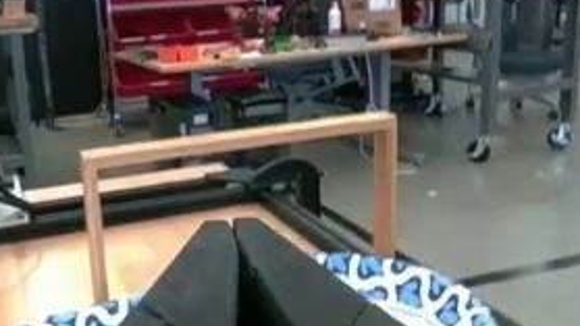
Operator: Based on this photo, what's the distance between point 208,202 and point 514,106 (feet)?
Robot: My estimate is 14.7 feet.
Operator: What's the depth of point 208,202 in this frame (feet)?
Robot: The camera is 2.7 feet from point 208,202.
Operator: What's the as-the-crow-flies distance from point 294,187 to point 533,82 (feet)?
Robot: Around 11.9 feet.
Operator: what is distance of point 360,212 to the camera
Measure in feet.
Robot: It's about 10.5 feet away.
Operator: Range to point 61,100 (feet)?
Robot: Approximately 14.7 feet.
Operator: How long would a straight line from point 138,57 to point 61,100 be (feet)?
Robot: Around 4.6 feet, point to point.
Operator: So how far away from us is point 514,106 in this picture (feet)?
Robot: 16.3 feet, roughly.
Operator: Which object has the greater depth, point 533,82 or point 294,187?
Robot: Point 533,82 is further.
